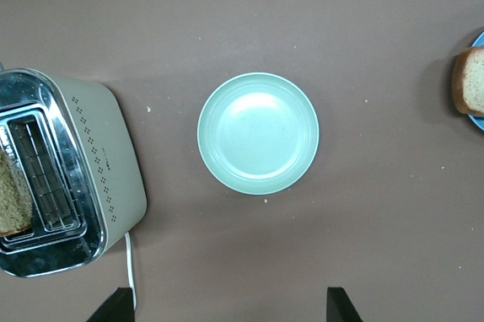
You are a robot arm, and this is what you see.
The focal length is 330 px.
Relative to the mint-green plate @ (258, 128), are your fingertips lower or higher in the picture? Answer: The fingertips are lower in the picture.
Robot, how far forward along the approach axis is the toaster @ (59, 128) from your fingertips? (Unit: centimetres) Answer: 21.8 cm forward.
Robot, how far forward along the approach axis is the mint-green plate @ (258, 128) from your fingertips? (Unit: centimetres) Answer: 39.2 cm forward.
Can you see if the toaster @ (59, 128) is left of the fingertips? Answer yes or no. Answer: yes
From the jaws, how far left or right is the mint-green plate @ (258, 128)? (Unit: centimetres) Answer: Maybe 2.0 cm right.
